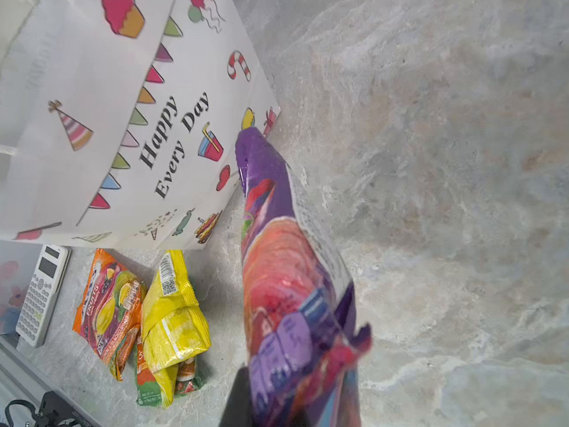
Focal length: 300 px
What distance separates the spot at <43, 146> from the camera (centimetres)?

Roughly 15.2 centimetres

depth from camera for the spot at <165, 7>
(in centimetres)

Roughly 18.6 centimetres

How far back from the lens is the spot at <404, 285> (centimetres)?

Roughly 29.5 centimetres

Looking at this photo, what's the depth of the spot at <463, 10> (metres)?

Roughly 0.327 metres

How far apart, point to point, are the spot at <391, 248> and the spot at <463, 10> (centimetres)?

Roughly 25.0 centimetres

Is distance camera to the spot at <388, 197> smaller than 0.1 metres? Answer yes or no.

No

